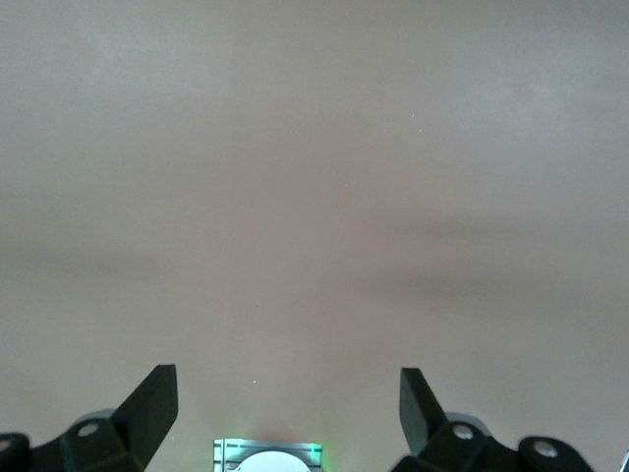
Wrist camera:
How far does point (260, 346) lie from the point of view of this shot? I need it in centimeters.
approx. 61.8 centimeters
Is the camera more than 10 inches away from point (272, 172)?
yes
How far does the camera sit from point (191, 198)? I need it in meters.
approx. 0.546 meters
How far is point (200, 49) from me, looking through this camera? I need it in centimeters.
approx. 49.0 centimeters
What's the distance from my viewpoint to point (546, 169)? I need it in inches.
approx. 21.5 inches
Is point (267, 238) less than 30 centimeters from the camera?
no
